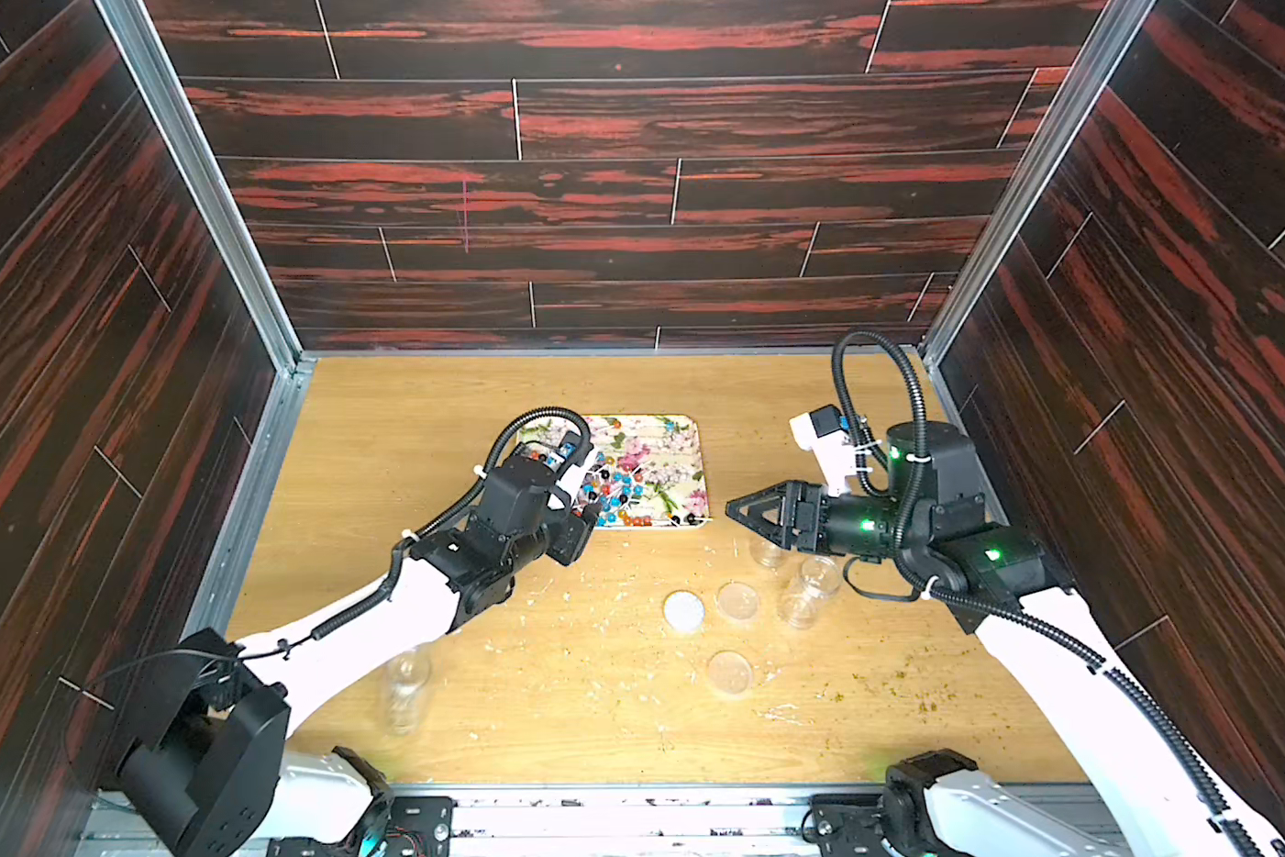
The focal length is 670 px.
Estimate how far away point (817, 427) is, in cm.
66.9
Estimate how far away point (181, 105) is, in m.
0.892
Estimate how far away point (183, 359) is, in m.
0.945
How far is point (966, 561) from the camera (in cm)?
51.3
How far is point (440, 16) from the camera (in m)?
0.802
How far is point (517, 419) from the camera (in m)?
0.625
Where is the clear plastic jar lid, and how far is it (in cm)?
(737, 602), 92.6 cm
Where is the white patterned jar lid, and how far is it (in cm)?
(684, 613), 90.7 cm
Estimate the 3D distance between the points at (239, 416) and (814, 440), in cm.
90.3
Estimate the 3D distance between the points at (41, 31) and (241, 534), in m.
0.664
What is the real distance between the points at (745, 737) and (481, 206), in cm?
80.3
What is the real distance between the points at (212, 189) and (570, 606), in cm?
77.9
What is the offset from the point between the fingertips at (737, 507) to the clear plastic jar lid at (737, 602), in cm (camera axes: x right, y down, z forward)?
4.8, 15.7, 20.3
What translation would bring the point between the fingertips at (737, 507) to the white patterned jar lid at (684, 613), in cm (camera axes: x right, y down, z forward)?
-2.8, 16.7, 18.4
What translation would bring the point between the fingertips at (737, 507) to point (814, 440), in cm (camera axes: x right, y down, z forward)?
6.3, -7.4, -5.8
